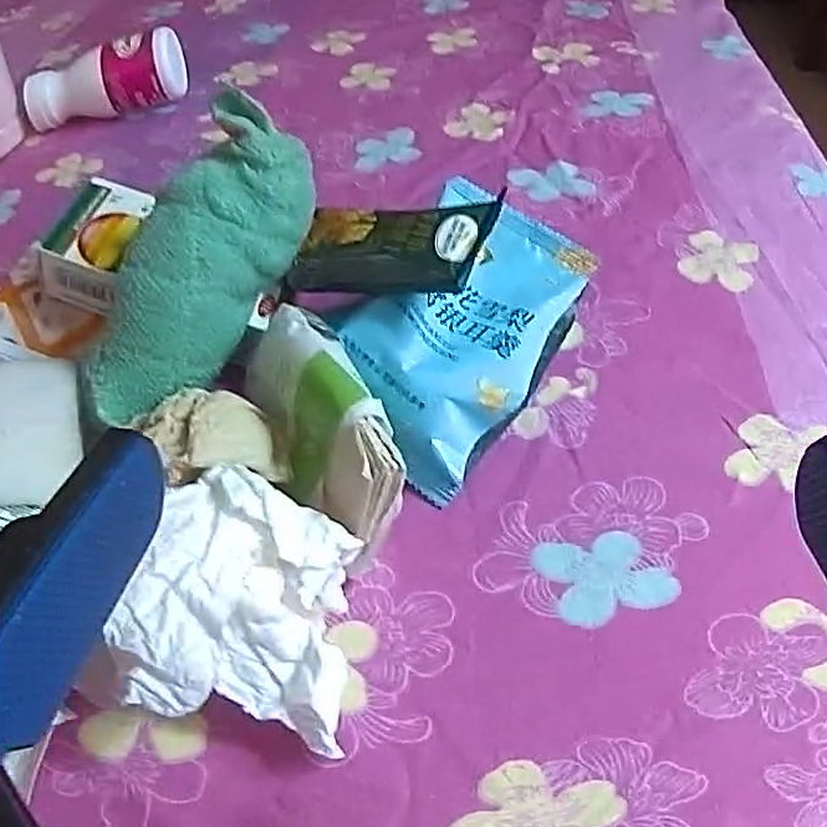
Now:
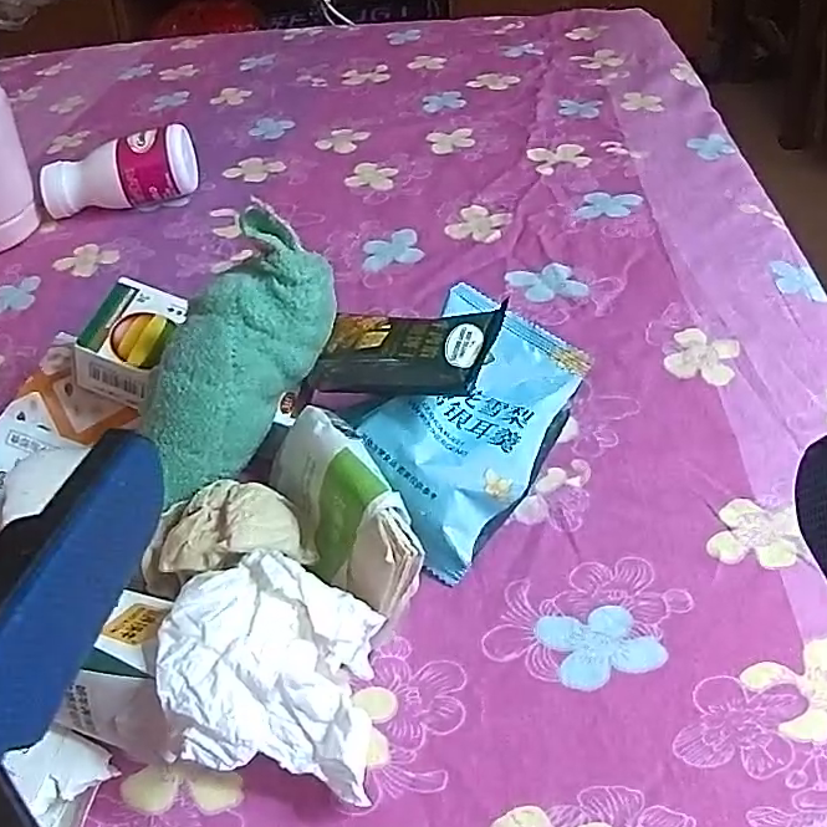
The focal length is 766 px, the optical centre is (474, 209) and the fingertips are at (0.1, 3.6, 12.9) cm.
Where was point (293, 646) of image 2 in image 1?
[255, 573]
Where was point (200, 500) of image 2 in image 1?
[164, 411]
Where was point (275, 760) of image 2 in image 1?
[237, 704]
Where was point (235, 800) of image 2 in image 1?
[198, 747]
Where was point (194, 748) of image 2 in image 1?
[139, 689]
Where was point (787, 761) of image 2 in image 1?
[811, 713]
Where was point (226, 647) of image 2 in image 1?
[178, 574]
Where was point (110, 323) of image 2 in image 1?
[78, 225]
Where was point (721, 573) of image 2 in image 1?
[740, 497]
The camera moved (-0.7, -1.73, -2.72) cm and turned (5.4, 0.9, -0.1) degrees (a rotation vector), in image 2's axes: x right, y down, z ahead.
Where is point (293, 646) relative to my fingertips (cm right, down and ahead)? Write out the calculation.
Match in image 1: (255, 573)
Lens distortion: noticeable, but triangulation still works here
Without the rotation = (255, 573) rotated by (-5.4, -0.9, 0.1) degrees = (229, 668)
Shift in x = 229 − 293 = -64 px
Pixels from centre = 229 − 474 = -245 px
Depth = (focal length × move right − pixels from centre × move ahead) ÷ shift = (766 × (-0.7) − (-245) × (-2.72)) ÷ (-64) = (-536.2 − 666.4) ÷ (-64) = -1202.6 ÷ (-64) = 18.8 cm
Right of the camera ≈ -5.1 cm
Down from the camera ≈ 12.4 cm
From the fingertips = (right, down, depth) − fingertips = (-5.1, 12.4, 18.8) − (0.1, 3.6, 12.9) = (-5.2, 8.8, 5.9) cm
Between the fingers? no
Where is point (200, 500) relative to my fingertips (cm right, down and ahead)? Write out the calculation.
Match in image 1: (164, 411)
Lens distortion: noticeable, but triangulation still works here
Without the rotation = (164, 411) rotated by (-5.4, -0.9, 0.1) degrees = (140, 491)
Shift in x = 140 − 200 = -60 px
Pixels from centre = 140 − 474 = -334 px
Depth = (focal length × move right − pixels from centre × move ahead) ÷ shift = (766 × (-0.7) − (-334) × (-2.72)) ÷ (-60) = (-536.2 − 908.48) ÷ (-60) = -1444.68 ÷ (-60) = 24.1 cm
Right of the camera ≈ -9.5 cm
Down from the camera ≈ 10.1 cm
From the fingertips = (right, down, depth) − fingertips = (-9.5, 10.1, 24.1) − (0.1, 3.6, 12.9) = (-9.6, 6.5, 11.2) cm
Between the fingers? no
